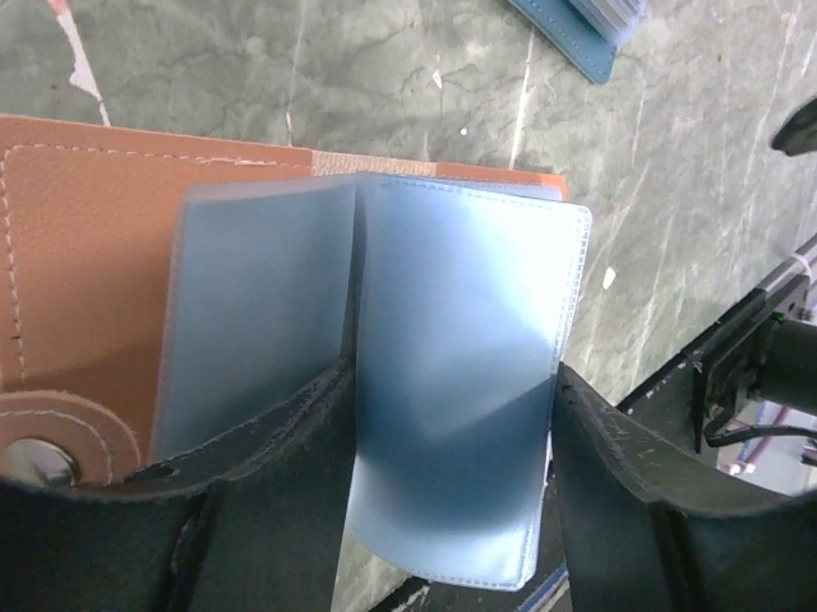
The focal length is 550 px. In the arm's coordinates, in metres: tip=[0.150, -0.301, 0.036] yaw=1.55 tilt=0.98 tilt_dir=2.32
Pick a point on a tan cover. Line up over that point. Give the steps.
Tan cover: at (82, 254)
Spot straight below the gripper: (457, 374)
Offset right in the image ≈ -0.075 m
Offset up in the image ≈ 0.038 m
Image right, in the arm's axes = (cos(yaw), sin(yaw)) = (cos(1.55), sin(1.55)) = (0.021, 1.000)
Image up, in the arm's axes = (-sin(yaw), cos(yaw)) = (-1.000, 0.021)
Move = offset right · image right + offset up · image up = -0.075 · (0.021, 1.000) + 0.038 · (-1.000, 0.021) = (-0.040, -0.074) m
Target = tip + move = (0.150, -0.301) + (-0.040, -0.074) = (0.110, -0.375) m
Length of the move = √((-0.040)² + (-0.074)²) = 0.084 m
Lined up already (within 0.02 m)? 0.084 ≥ 0.02, so no
